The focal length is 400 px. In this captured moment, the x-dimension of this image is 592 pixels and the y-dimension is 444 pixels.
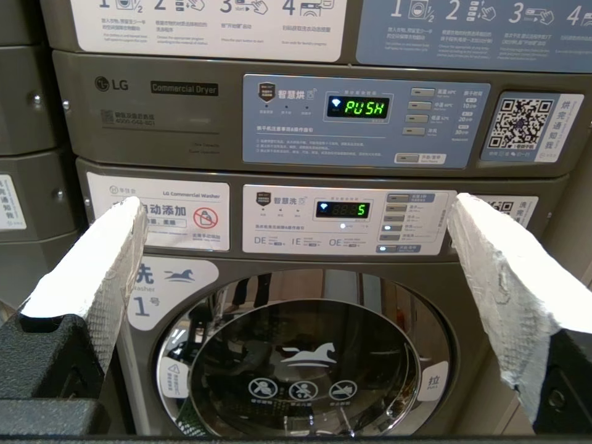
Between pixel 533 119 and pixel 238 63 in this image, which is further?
pixel 533 119

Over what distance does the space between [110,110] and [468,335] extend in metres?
0.648

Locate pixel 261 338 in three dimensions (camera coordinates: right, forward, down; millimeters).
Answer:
(-59, 663, 194)

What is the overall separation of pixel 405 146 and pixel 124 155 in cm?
34.2

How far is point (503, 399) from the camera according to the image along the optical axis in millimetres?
769

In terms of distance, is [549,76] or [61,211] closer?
[549,76]

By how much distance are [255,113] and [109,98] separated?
16.9 cm

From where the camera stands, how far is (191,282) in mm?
584

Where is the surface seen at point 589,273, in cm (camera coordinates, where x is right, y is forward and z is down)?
(42.6, 61.4, 7.5)

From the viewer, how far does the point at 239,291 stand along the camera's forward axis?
1.973 ft

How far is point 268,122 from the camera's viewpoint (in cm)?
46.3

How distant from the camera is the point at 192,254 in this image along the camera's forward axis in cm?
55.9

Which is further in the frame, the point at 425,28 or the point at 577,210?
the point at 577,210

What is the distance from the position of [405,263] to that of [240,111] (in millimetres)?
316

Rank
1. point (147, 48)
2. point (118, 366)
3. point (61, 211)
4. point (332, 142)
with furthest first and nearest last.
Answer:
point (118, 366)
point (61, 211)
point (332, 142)
point (147, 48)

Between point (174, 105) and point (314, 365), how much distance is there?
1.620 ft

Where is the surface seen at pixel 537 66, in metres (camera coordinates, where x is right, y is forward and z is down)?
(0.266, 0.463, -0.172)

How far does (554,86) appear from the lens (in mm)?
479

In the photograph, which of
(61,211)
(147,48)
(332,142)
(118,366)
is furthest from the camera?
(118,366)

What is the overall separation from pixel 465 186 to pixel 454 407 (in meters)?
0.510

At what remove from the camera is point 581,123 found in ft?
1.680

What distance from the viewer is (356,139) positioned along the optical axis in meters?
0.480

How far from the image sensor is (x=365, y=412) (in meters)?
0.778
